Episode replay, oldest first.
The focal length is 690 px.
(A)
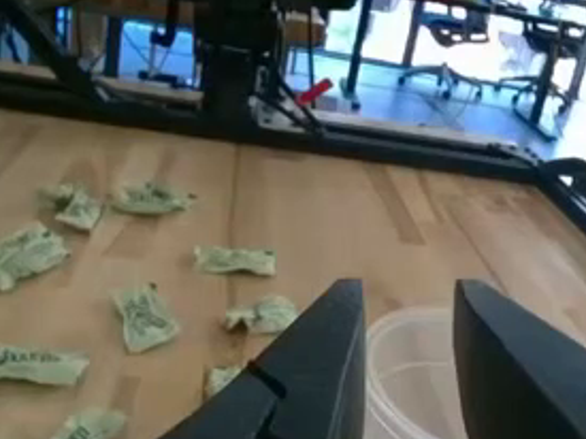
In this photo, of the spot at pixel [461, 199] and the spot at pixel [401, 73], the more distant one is the spot at pixel [401, 73].
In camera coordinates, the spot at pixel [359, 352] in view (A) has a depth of nine centimetres.
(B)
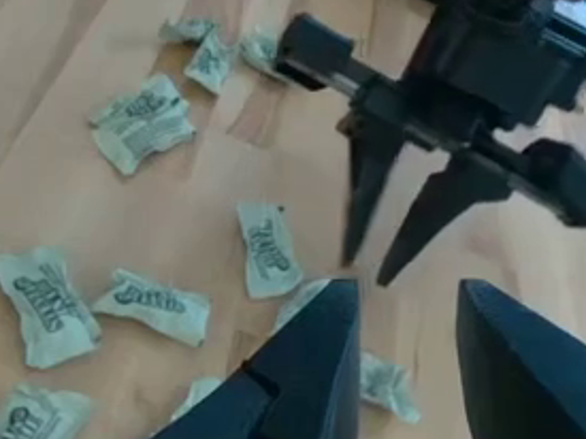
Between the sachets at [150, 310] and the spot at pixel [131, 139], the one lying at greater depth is the spot at pixel [131, 139].
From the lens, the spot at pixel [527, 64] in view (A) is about four hundred fifty-seven centimetres away.
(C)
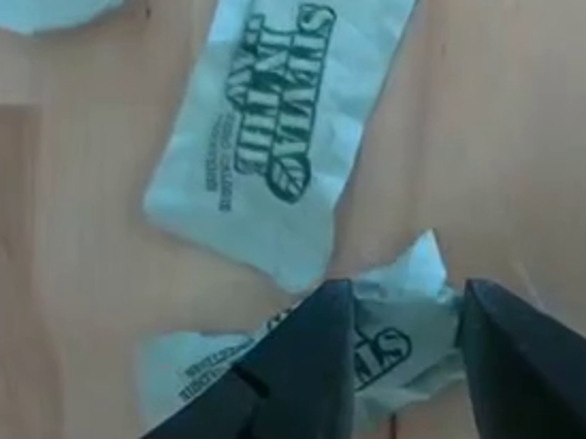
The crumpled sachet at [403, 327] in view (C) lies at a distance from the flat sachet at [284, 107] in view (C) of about four centimetres.
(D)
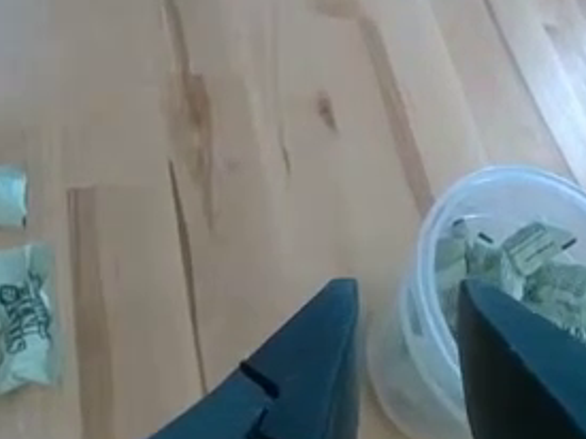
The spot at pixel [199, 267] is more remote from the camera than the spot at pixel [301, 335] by twenty-one centimetres.
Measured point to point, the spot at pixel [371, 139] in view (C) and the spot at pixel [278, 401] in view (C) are six centimetres apart.
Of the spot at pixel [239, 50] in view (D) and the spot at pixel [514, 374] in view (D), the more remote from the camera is the spot at pixel [239, 50] in view (D).
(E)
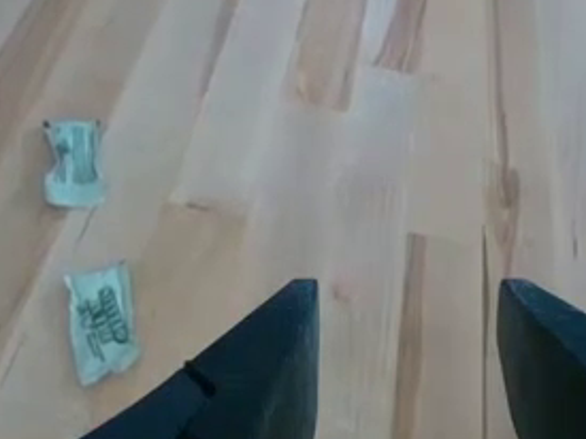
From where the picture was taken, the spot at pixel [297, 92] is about forty-three centimetres away.
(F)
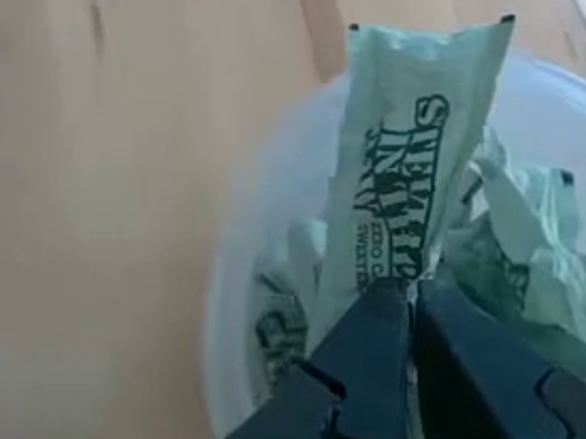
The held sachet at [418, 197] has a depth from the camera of eleven centimetres.
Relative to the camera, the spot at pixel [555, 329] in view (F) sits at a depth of eleven centimetres.
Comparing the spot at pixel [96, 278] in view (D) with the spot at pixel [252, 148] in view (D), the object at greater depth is the spot at pixel [252, 148] in view (D).
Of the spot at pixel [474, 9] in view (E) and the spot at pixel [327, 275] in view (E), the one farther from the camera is the spot at pixel [474, 9] in view (E).
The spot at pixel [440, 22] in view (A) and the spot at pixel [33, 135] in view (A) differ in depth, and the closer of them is the spot at pixel [33, 135] in view (A).
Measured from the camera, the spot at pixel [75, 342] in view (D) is twenty-seven centimetres away.
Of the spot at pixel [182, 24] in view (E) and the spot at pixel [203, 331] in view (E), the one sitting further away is the spot at pixel [182, 24] in view (E).
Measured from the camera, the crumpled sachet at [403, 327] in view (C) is eleven centimetres away.
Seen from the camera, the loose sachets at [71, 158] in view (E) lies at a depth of thirty-eight centimetres.
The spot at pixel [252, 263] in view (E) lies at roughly thirty-six centimetres from the camera.
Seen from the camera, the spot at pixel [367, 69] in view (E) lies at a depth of forty-six centimetres.
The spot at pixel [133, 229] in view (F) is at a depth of nineteen centimetres.
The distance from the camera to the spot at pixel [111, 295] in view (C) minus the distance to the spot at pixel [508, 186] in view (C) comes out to two centimetres.
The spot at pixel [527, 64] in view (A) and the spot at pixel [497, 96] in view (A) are thirty-two centimetres apart.
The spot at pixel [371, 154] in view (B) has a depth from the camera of thirty-four centimetres.
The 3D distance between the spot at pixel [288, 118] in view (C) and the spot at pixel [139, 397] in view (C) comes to six centimetres.
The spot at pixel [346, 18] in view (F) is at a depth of twenty-three centimetres.
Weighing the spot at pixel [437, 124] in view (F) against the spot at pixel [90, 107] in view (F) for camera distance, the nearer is the spot at pixel [437, 124] in view (F).
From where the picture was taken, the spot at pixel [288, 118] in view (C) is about twelve centimetres away.
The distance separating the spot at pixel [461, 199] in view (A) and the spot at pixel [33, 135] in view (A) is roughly forty-two centimetres.
